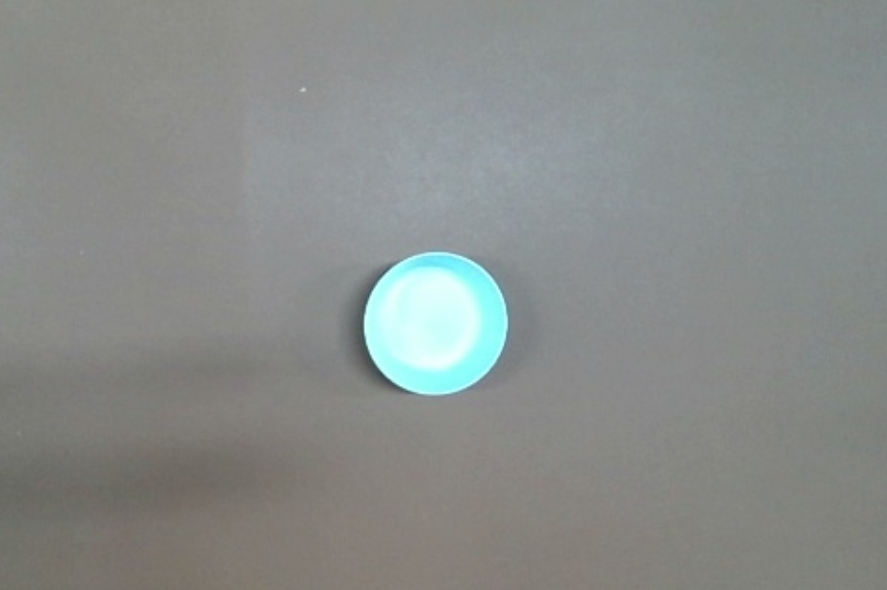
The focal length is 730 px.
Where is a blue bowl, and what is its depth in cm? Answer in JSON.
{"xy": [437, 309], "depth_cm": 62.6}
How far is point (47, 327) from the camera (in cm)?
64.6
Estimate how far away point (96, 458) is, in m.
0.666
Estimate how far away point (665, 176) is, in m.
0.625
